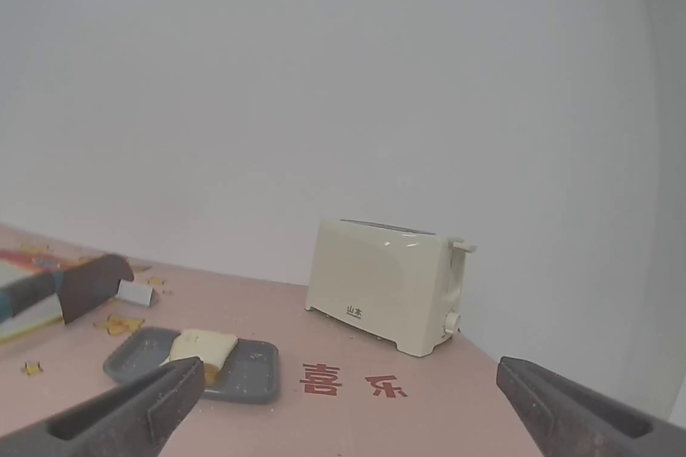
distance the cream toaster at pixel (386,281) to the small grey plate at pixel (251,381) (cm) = 21.8
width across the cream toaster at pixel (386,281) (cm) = 15.5
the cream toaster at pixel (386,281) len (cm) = 23.5
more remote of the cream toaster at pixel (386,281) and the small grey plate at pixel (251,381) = cream toaster
